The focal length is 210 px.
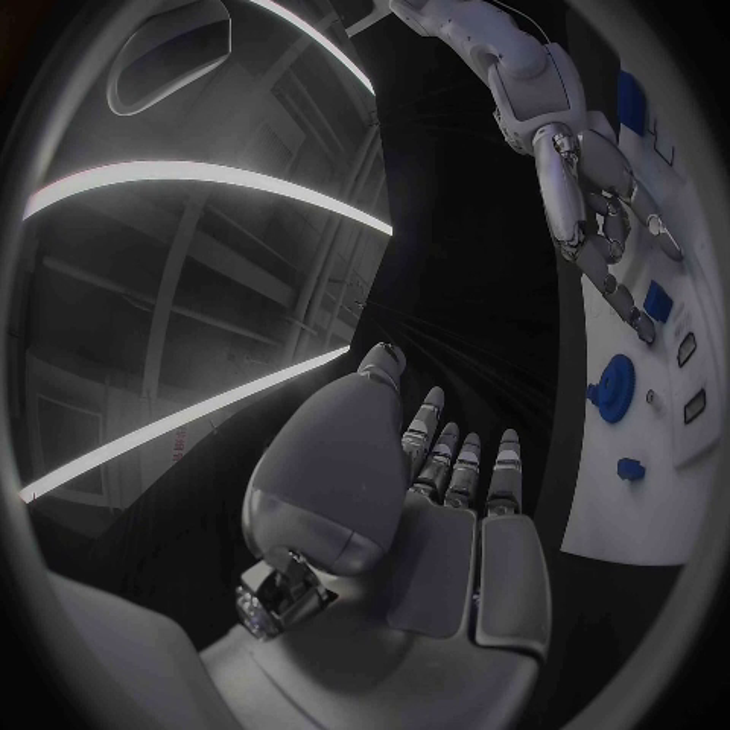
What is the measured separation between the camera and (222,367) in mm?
1937

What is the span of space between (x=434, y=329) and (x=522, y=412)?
1.894 ft

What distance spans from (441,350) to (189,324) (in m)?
2.115

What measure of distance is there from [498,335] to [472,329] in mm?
141

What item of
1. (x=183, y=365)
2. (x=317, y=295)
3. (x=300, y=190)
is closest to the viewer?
(x=300, y=190)

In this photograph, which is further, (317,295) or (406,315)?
(317,295)

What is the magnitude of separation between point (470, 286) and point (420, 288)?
0.306m

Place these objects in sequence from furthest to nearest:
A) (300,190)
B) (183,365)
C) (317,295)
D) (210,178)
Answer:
(317,295), (183,365), (300,190), (210,178)

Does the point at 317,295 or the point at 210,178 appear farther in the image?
the point at 317,295

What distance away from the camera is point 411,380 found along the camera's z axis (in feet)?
3.385

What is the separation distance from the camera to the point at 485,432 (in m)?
0.779

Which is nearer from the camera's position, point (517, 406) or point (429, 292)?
point (517, 406)

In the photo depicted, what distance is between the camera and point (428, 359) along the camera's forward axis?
1056 mm

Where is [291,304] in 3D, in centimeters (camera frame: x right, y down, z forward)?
(-87.1, -55.3, 222.3)

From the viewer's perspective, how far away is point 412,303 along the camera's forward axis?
4.062 feet

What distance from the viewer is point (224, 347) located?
74.47 inches

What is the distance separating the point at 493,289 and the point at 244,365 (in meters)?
2.428

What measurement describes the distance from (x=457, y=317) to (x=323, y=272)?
1.685 meters

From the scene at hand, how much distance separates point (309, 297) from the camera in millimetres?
2210

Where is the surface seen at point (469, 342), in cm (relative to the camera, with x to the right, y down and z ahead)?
(51.9, -9.7, 100.7)

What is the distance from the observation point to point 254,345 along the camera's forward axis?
219.3cm

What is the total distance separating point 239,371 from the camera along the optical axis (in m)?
2.123

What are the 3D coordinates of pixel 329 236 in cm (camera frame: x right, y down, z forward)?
(-44.3, -116.7, 215.5)
